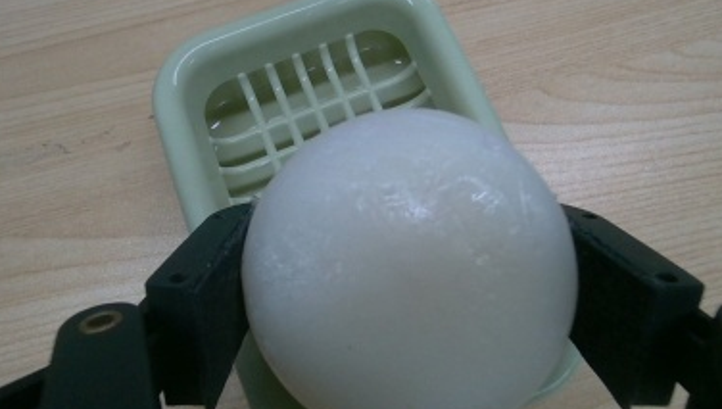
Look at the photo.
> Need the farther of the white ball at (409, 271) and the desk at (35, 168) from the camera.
I'd go with the desk.
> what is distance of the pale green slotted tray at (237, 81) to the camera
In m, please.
Depth: 0.123m.
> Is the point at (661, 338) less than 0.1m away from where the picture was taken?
Yes.
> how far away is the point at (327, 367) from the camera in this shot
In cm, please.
Looks like 7.0cm.
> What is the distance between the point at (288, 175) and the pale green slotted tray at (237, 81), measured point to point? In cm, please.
Roughly 6.0cm in a straight line.
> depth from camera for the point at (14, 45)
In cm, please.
14.8cm from the camera.
